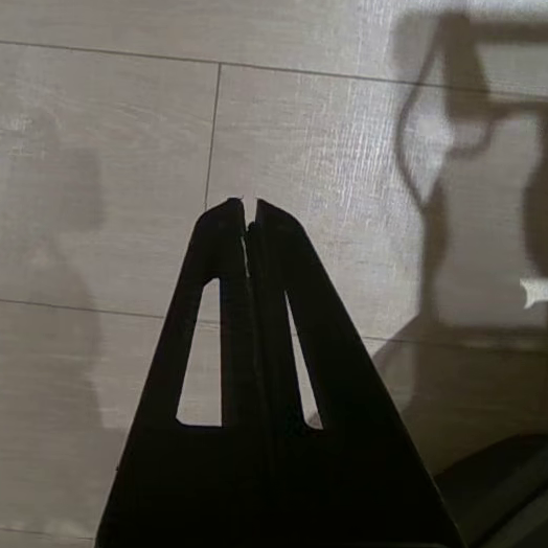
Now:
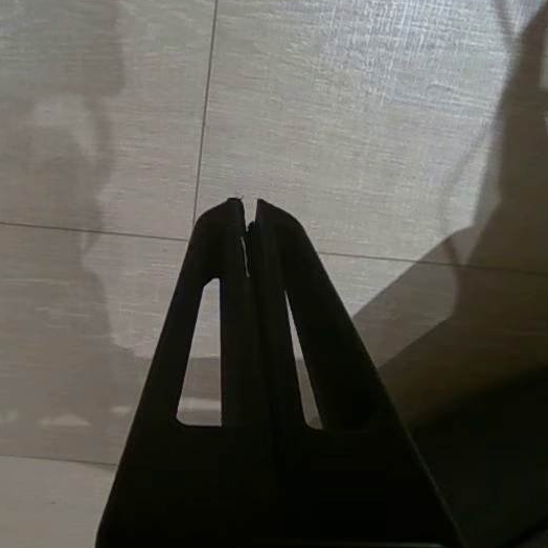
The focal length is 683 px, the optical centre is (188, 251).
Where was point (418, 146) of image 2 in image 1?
[382, 238]
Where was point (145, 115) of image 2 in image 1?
[156, 211]
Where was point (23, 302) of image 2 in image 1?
[45, 376]
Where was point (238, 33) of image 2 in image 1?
[231, 147]
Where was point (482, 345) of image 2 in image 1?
[454, 419]
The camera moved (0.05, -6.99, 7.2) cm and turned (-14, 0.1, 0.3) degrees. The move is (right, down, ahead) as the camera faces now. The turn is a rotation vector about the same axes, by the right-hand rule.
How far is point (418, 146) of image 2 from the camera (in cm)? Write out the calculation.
In image 1: (382, 238)
Lens distortion: small
Corrected for the turn = (382, 238) rotated by (14, -0.1, -0.3) degrees = (387, 66)
Parallax in y = 66 - 146 = -80 px
Pixels from centre = 66 - 251 = -185 px
Depth = (focal length · move down - pixels from centre · move ahead) / parallax = (683 · (-6.99) - (-185) · 7.2) / (-80) = (-4774.17 - (-1332)) / (-80) = -3442.17 / (-80) = 43.0 cm
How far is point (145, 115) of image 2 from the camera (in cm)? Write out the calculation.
In image 1: (156, 211)
Lens distortion: small
Corrected for the turn = (156, 211) rotated by (14, -0.1, -0.3) degrees = (153, 38)
Parallax in y = 38 - 115 = -77 px
Pixels from centre = 38 - 251 = -213 px
Depth = (focal length · move down - pixels from centre · move ahead) / parallax = (683 · (-6.99) - (-213) · 7.2) / (-77) = (-4774.17 - (-1533.6)) / (-77) = -3240.57 / (-77) = 42.1 cm
